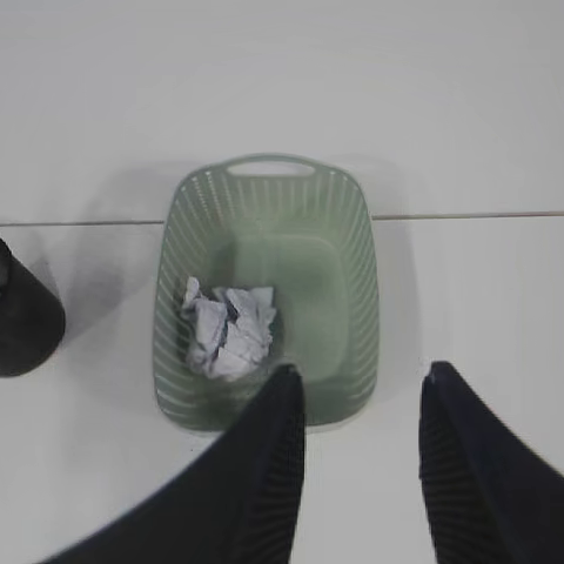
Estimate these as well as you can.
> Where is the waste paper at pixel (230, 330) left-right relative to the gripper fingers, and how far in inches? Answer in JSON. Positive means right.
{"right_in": -4}
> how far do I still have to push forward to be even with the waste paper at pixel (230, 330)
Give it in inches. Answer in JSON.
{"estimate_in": 11}
